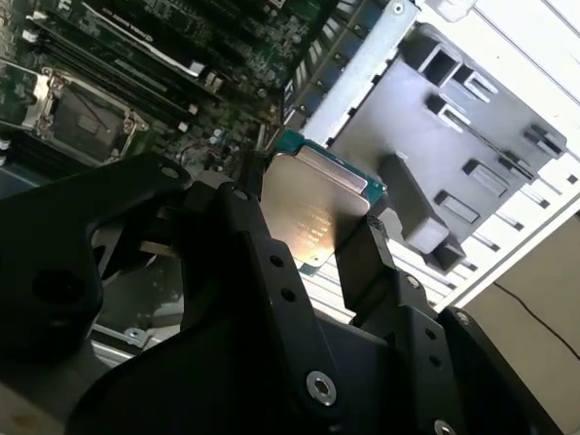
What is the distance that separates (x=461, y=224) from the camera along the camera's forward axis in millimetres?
469

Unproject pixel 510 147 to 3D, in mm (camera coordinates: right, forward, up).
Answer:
(243, 417, 77)

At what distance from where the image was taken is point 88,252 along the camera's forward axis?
70mm

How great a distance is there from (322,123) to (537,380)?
2470 millimetres

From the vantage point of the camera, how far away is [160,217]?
10.0 cm

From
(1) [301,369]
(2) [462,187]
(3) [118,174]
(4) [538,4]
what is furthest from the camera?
(2) [462,187]

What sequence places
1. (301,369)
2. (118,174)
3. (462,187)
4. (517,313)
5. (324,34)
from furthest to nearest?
(517,313), (462,187), (324,34), (118,174), (301,369)

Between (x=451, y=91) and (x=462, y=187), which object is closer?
(x=451, y=91)

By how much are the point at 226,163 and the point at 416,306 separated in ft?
1.067

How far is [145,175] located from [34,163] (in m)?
0.388

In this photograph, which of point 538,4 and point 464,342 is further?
point 538,4

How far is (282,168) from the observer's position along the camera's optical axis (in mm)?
135

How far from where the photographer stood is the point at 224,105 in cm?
37.6

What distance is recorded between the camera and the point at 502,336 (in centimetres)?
186.0

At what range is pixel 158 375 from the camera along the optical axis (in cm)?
6.2

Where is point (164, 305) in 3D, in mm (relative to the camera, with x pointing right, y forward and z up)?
(-111, 343, -78)

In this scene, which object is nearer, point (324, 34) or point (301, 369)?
point (301, 369)

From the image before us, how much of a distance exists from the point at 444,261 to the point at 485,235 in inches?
2.76

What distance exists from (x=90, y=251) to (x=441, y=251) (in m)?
0.471

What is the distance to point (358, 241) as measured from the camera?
145 millimetres

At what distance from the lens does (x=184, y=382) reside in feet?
0.205

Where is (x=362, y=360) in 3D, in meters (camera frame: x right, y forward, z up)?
(0.016, 0.082, -0.031)

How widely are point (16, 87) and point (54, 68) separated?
4.5cm
